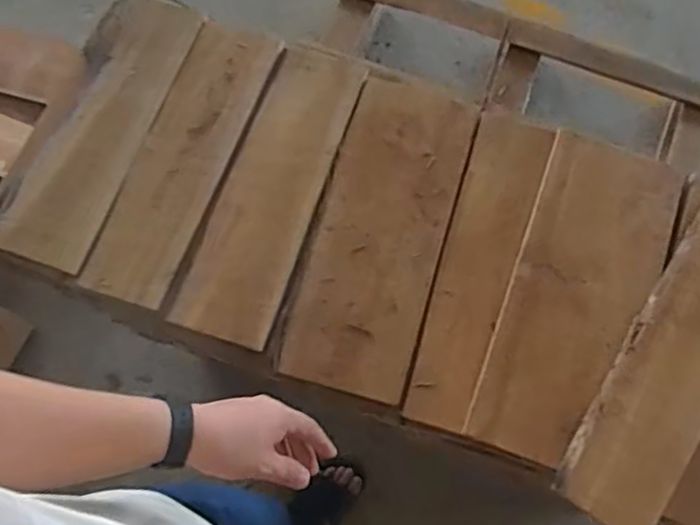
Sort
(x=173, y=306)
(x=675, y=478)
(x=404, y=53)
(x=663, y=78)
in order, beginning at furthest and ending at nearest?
(x=404, y=53)
(x=663, y=78)
(x=173, y=306)
(x=675, y=478)

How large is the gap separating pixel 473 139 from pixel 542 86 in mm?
695

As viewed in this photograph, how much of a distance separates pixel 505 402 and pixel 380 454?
53.4 cm

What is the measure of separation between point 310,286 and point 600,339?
422 millimetres

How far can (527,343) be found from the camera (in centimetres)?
95.6

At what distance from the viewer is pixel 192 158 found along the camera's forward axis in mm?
1079

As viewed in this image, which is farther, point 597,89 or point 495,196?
point 597,89

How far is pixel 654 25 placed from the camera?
6.207 ft

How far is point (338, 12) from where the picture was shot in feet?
5.593

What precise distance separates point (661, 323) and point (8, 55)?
163.7 cm

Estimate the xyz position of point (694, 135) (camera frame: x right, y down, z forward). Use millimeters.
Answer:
(815, -300, 1578)

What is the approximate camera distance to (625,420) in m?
0.901

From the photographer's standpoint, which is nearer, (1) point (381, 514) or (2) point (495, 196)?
(2) point (495, 196)

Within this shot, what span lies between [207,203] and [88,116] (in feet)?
0.898

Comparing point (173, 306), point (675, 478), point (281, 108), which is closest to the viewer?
point (675, 478)

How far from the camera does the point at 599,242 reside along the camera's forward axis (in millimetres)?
1005

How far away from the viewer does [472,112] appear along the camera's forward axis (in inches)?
42.63

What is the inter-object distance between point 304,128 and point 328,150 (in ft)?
0.191

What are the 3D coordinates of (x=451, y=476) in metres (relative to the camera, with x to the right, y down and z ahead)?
(0.210, 0.443, 1.381)

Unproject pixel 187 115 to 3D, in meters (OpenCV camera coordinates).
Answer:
(-0.269, -0.243, 1.102)

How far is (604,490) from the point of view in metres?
0.860

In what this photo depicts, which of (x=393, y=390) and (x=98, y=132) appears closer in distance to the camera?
(x=393, y=390)

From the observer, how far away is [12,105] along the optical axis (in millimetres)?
1670
